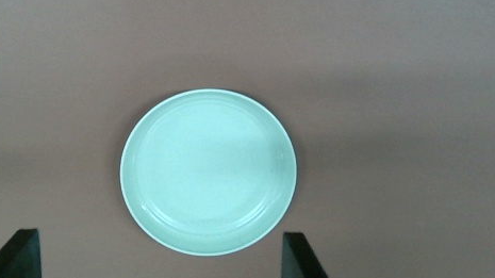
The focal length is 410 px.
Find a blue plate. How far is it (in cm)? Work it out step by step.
Location: (209, 159)
Edges: (120, 172), (295, 172)
Span in the image = 295 − 120 = 175 px
True span ≈ 19.7 cm
Depth = focal length × true span / span in the image = 410 × 19.7 / 175 = 46.2 cm
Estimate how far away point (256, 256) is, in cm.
50.7
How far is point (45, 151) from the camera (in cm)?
47.9
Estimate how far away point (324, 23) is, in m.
0.458
